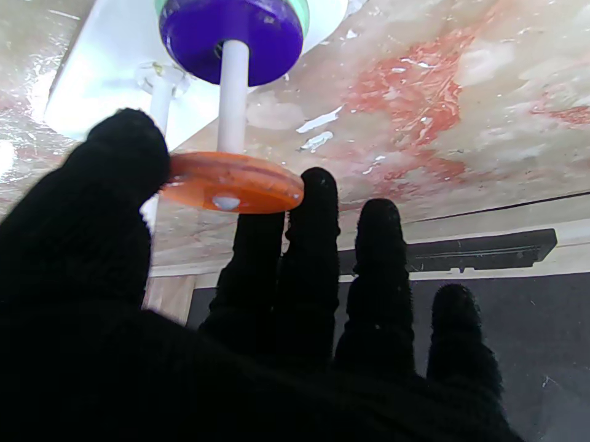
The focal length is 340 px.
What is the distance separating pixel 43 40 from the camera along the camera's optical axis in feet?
0.530

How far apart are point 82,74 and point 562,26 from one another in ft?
0.861

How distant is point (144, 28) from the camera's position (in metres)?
0.155

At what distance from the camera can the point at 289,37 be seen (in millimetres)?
127

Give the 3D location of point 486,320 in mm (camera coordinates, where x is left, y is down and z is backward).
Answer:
(-246, 129, -447)

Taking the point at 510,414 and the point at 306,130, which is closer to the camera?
the point at 306,130

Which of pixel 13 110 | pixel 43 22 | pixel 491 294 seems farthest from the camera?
pixel 491 294

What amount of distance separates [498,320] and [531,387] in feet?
0.258

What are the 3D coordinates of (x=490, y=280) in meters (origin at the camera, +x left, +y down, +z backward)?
(-0.263, 0.080, -0.467)

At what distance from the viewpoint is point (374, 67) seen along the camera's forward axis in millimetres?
199

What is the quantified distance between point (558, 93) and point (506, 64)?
65mm

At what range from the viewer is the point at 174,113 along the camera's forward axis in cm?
21.9

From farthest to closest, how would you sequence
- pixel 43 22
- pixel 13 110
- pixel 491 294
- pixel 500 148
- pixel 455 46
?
1. pixel 491 294
2. pixel 500 148
3. pixel 13 110
4. pixel 455 46
5. pixel 43 22

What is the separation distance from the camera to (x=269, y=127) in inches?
10.12

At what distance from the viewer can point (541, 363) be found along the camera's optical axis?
39.6cm

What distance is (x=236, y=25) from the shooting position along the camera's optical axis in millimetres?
119

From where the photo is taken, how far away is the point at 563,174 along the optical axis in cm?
38.2

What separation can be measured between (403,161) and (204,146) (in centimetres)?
18.8

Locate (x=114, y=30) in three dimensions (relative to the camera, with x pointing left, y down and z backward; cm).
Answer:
(8.8, -9.3, -15.7)

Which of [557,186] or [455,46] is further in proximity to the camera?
[557,186]

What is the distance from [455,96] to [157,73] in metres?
0.191

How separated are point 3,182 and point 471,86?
17.39 inches
